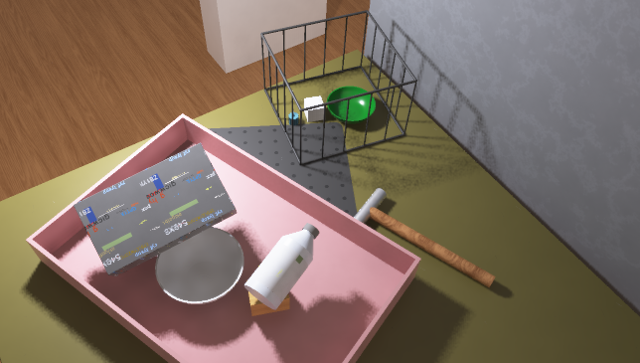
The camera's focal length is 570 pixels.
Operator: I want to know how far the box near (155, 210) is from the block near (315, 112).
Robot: 471 mm
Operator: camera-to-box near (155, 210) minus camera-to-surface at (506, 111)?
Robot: -175 mm
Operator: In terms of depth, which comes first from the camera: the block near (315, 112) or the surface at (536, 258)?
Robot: The surface at (536, 258)
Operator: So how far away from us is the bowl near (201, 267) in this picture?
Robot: 1092 mm
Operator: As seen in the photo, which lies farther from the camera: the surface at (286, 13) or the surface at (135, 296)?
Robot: The surface at (286, 13)
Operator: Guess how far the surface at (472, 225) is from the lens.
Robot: 1179 mm
